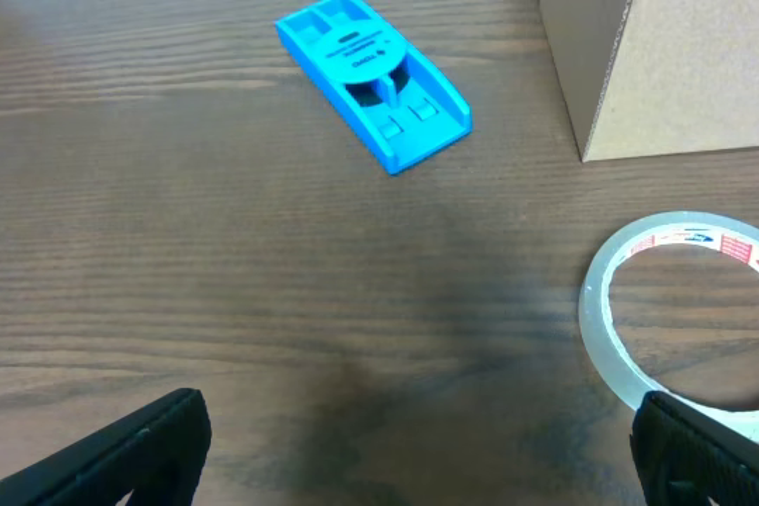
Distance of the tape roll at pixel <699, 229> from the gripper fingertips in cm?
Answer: 16.3cm.
